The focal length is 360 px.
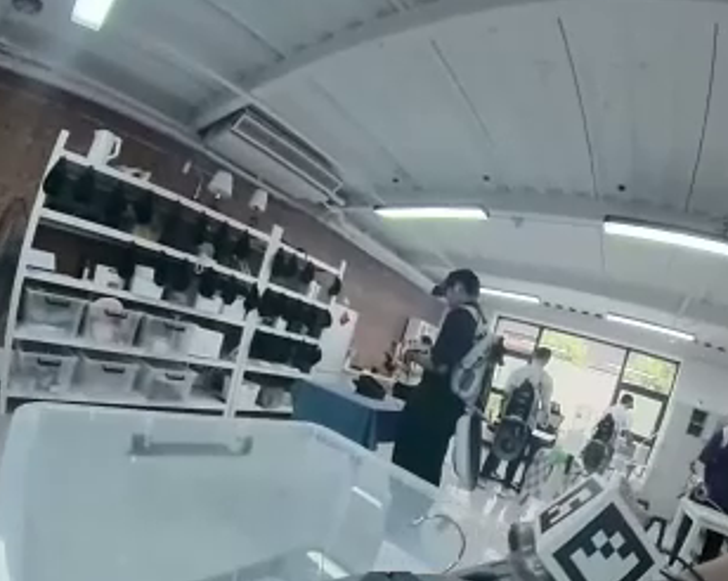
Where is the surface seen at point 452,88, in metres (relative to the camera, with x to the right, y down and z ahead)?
(0.572, -1.392, 2.355)

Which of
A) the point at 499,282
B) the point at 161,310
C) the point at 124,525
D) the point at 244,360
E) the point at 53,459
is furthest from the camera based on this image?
the point at 499,282

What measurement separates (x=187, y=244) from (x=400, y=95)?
2094 mm

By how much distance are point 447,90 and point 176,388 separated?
3229 mm

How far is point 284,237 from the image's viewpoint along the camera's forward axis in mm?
4277

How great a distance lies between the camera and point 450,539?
13.76 inches

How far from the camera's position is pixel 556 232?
11.936 ft

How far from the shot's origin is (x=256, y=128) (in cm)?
318.1

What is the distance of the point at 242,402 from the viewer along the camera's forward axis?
11.534 feet

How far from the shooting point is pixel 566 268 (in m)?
4.290

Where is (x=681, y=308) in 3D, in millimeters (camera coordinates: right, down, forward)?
(3800, -26, 3464)

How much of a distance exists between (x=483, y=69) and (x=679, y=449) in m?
5.348

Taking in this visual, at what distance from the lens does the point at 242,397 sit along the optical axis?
351.6 centimetres

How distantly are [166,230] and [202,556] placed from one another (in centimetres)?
303.5

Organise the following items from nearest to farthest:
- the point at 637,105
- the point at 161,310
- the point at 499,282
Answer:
the point at 637,105 < the point at 161,310 < the point at 499,282

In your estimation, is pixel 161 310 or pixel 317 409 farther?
pixel 161 310

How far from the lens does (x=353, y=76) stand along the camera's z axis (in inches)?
100.28

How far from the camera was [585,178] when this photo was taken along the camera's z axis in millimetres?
2643

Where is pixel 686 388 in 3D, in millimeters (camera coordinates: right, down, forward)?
(4612, 1097, 3856)

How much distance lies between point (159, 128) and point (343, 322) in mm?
2938

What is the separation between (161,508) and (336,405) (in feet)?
5.660

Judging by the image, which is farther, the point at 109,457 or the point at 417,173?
the point at 417,173

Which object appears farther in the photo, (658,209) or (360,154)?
(360,154)
